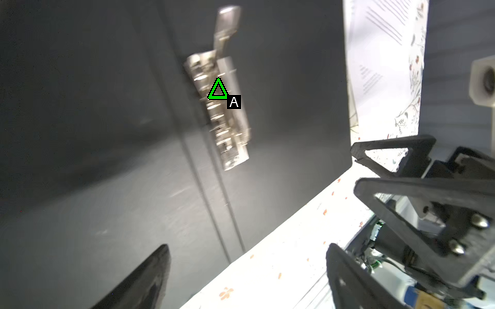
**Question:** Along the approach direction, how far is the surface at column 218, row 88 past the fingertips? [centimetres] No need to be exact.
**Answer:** 11

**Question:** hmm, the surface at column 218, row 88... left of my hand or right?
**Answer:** left

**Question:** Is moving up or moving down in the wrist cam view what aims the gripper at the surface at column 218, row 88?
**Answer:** up

